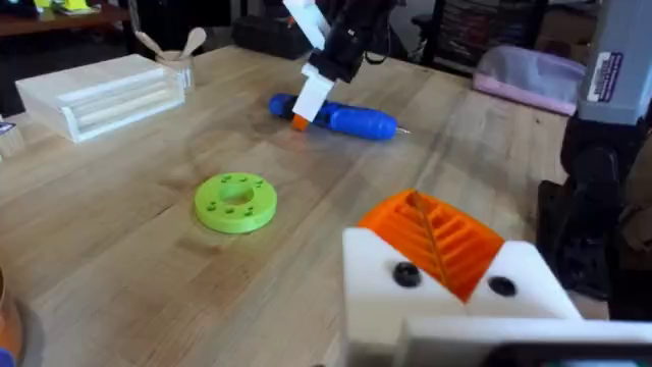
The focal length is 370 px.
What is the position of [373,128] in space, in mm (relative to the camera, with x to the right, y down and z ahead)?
(76, -89, 564)

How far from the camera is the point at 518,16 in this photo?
1.625m

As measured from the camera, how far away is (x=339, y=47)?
516 millimetres

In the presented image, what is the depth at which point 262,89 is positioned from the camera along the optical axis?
69.9cm

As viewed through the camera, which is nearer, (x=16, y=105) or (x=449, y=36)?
(x=449, y=36)

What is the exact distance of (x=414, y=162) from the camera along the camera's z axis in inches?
21.57

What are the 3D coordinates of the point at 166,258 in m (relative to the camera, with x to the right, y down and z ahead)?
(-0.150, 0.068, 0.355)

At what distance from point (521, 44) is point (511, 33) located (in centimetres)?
6.6

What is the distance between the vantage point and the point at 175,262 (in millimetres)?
352

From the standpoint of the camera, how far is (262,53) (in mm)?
860

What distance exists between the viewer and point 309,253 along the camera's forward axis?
0.381 metres

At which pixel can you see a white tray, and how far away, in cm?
(102, 94), 51.6 cm

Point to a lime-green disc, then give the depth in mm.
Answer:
[234, 200], 423 mm

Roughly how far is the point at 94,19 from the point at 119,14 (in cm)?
9.2

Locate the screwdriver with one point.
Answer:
(350, 120)

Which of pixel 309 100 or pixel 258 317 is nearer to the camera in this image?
pixel 258 317

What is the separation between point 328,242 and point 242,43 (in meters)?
0.643

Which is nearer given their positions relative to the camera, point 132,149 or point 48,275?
point 48,275

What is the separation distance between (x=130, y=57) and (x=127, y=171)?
10.24 inches

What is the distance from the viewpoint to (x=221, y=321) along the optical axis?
0.309 meters
